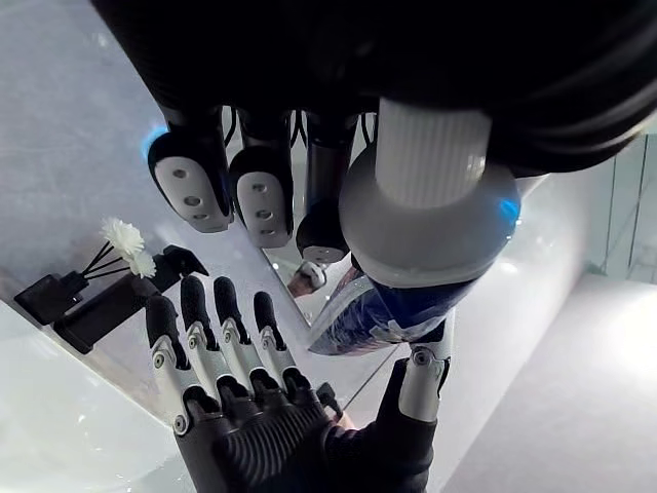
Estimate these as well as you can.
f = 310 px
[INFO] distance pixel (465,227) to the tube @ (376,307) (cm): 3.9
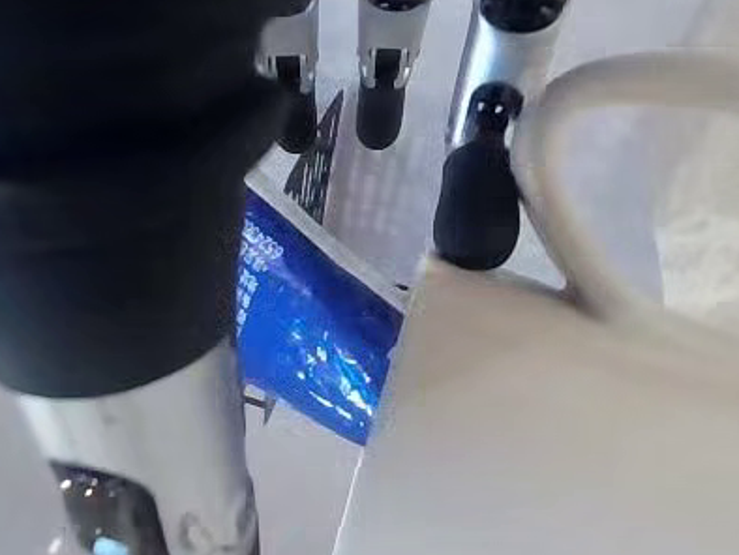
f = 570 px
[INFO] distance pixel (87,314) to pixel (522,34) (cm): 10.1
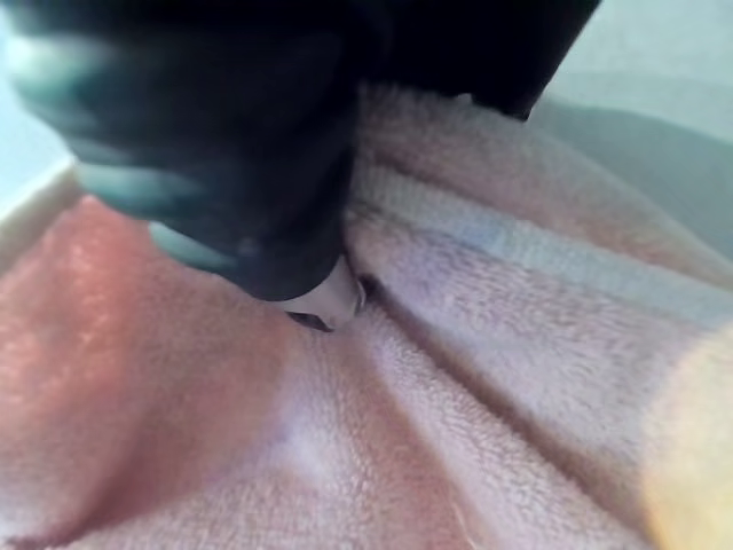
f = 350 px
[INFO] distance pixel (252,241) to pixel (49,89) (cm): 3.5
